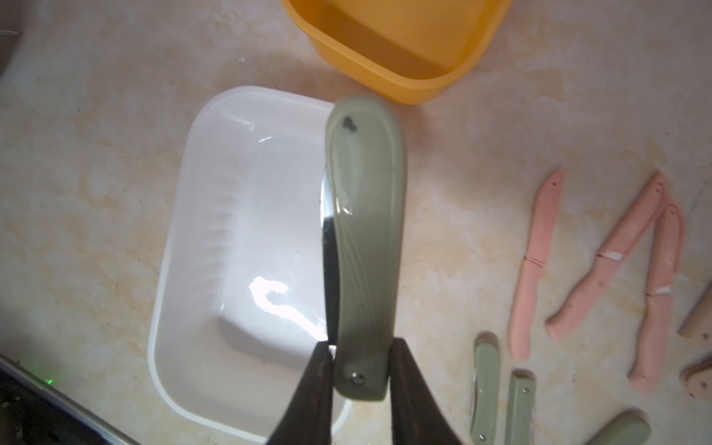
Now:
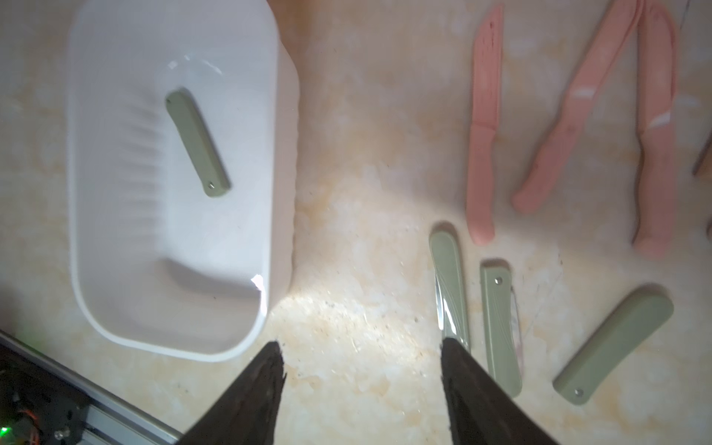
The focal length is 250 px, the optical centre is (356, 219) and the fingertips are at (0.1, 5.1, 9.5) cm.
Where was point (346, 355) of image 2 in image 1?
[382, 431]
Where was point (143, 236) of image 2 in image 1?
[206, 295]
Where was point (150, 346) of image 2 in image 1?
[207, 421]
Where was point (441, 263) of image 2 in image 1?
[482, 369]
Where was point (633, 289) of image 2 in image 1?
[623, 411]
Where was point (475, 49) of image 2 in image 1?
[538, 199]
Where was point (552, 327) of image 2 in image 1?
[559, 431]
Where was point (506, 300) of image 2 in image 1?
[529, 406]
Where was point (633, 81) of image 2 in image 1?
[649, 255]
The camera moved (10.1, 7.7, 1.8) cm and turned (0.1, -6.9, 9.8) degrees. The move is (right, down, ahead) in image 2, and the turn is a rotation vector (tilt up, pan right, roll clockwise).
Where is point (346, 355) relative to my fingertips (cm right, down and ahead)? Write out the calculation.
Same point in image 1: (382, 431)
Lens distortion: small
Without the rotation = (382, 431) rotated by (-0.1, 6.9, -9.8) degrees = (450, 428)
Disparity in x = 450 − 346 = 104 px
Pixels from centre = 450 − 356 = 94 px
Depth = (focal length × move right − pixels from centre × move ahead) ÷ disparity = (250 × 10.1 − 94 × 1.8) ÷ 104 = (2525 − 169.2) ÷ 104 = 2355.8 ÷ 104 = 22.7 cm
Right of the camera ≈ -0.9 cm
Down from the camera ≈ 11.6 cm
From the fingertips = (right, down, depth) − fingertips = (-0.9, 11.6, 22.7) − (0.1, 5.1, 9.5) = (-1.0, 6.5, 13.2) cm
Between the fingers? no
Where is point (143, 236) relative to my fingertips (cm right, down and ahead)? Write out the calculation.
Same point in image 1: (206, 295)
Lens distortion: small
Without the rotation = (206, 295) rotated by (-0.1, 6.9, -9.8) degrees = (258, 312)
Disparity in x = 258 − 143 = 115 px
Pixels from centre = 258 − 356 = -98 px
Depth = (focal length × move right − pixels from centre × move ahead) ÷ disparity = (250 × 10.1 − (-98) × 1.8) ÷ 115 = (2525 − (-176.4)) ÷ 115 = 2701.4 ÷ 115 = 23.5 cm
Right of the camera ≈ -20.1 cm
Down from the camera ≈ 1.4 cm
From the fingertips = (right, down, depth) − fingertips = (-20.1, 1.4, 23.5) − (0.1, 5.1, 9.5) = (-20.2, -3.7, 14.0) cm
Between the fingers? no
